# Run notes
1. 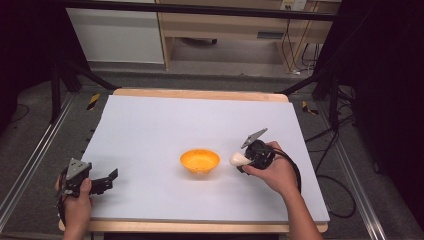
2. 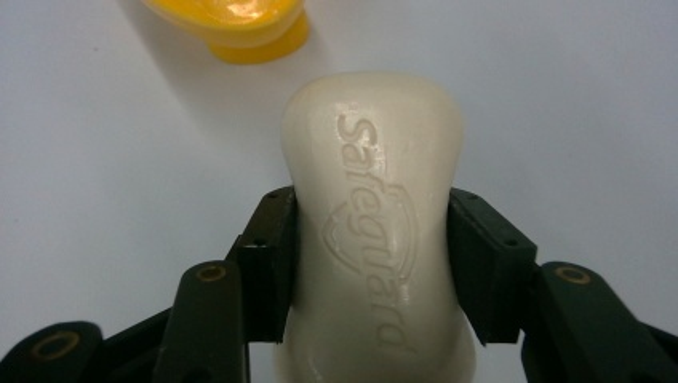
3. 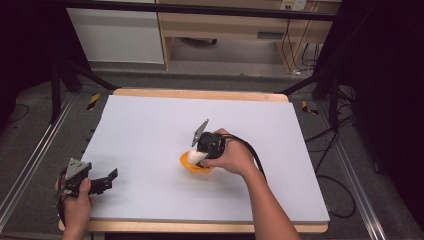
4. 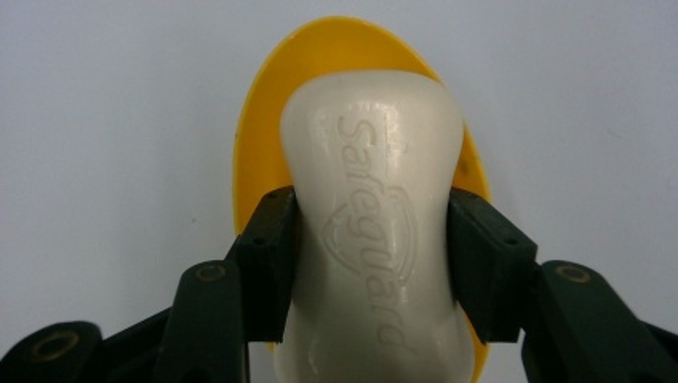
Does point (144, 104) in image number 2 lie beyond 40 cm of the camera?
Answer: nope
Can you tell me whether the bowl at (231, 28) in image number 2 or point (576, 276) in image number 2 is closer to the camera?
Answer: point (576, 276) in image number 2
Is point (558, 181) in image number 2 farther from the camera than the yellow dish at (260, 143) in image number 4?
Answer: yep
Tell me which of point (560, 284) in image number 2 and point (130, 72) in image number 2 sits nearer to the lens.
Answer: point (560, 284) in image number 2
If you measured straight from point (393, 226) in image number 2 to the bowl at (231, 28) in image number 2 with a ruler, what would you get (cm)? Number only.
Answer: 9.0
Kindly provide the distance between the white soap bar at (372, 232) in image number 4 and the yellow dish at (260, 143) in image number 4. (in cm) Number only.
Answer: 5.5
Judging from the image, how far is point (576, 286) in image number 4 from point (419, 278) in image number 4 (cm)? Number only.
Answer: 2.7
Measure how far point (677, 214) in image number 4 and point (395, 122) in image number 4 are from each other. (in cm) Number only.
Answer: 17.1
